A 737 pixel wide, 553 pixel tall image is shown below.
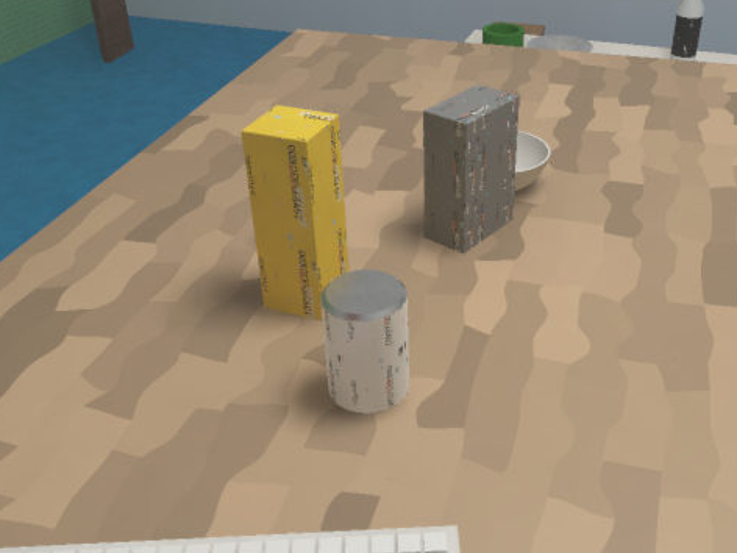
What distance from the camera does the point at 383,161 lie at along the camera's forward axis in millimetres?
1171

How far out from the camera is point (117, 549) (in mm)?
628

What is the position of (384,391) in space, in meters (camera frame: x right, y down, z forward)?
(0.015, 0.100, 0.737)

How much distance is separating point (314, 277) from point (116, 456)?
0.24 metres

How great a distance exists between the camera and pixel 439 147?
914 millimetres

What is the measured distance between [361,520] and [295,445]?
0.328ft

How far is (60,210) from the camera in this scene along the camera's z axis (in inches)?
101.06

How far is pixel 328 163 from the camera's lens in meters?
0.81

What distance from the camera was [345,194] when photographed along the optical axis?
109.5 cm

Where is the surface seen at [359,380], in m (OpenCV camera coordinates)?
(-0.007, 0.089, 0.727)

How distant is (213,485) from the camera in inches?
27.37

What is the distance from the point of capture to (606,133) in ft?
4.01

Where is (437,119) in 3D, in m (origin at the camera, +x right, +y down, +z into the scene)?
(0.075, -0.170, 0.897)

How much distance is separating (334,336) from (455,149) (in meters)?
0.29

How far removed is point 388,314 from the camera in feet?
2.28
